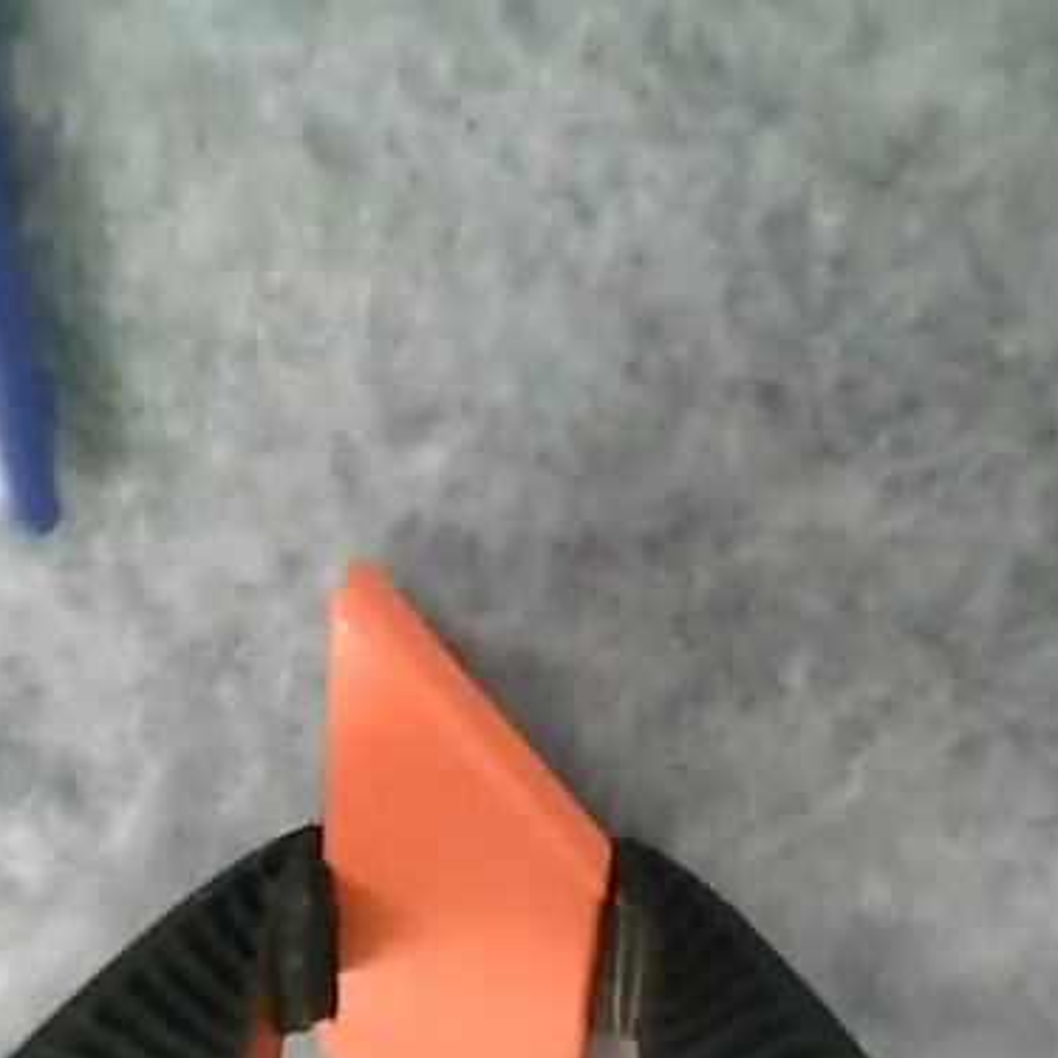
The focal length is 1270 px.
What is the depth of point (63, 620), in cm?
11.5
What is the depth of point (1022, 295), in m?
0.101
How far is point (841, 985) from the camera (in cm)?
13.3
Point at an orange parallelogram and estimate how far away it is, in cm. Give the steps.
Location: (468, 861)
Opposite edges: (342, 909), (602, 912)
Size in the image = √((602 - 342)² + (912 - 909)²) = 260 px
Physical size ≈ 2.5 cm
Depth = focal length · physical size / size in the image = 1270 · 2.5 / 260 = 12.2 cm
